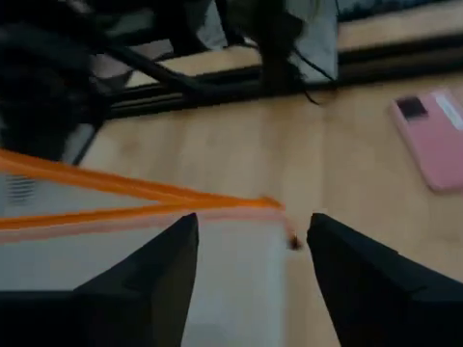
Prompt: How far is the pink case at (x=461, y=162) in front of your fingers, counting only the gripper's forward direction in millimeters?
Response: About 218 millimeters along the axis.

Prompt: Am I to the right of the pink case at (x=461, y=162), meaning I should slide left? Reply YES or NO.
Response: NO

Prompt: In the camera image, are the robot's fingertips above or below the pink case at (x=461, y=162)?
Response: In the camera image, the robot's fingertips are below the pink case at (x=461, y=162).

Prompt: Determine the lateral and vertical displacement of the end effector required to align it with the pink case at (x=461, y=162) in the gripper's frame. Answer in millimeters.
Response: Go 243 millimeters to the right and 48 millimeters down.

